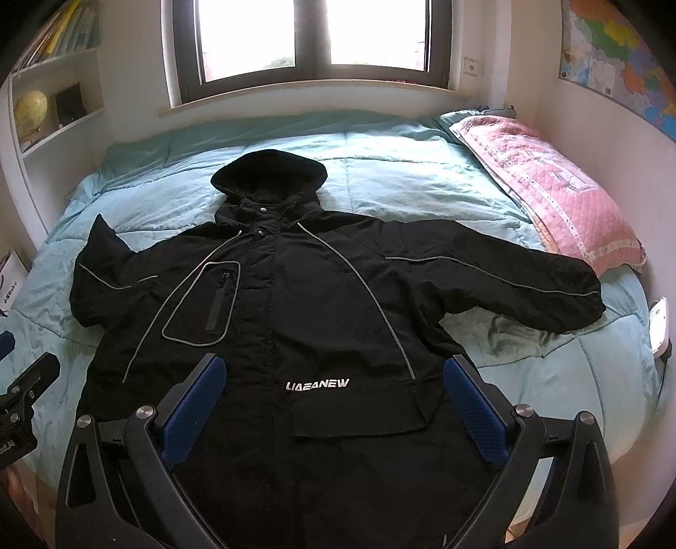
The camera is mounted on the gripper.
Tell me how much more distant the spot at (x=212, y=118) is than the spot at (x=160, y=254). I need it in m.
Depth difference is 0.392 m.
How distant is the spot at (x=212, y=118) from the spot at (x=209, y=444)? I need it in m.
Straight line: 1.112 m.
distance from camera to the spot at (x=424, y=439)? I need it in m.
The camera is 0.226 m from the spot at (x=424, y=439).
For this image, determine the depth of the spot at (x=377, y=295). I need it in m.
0.370 m.
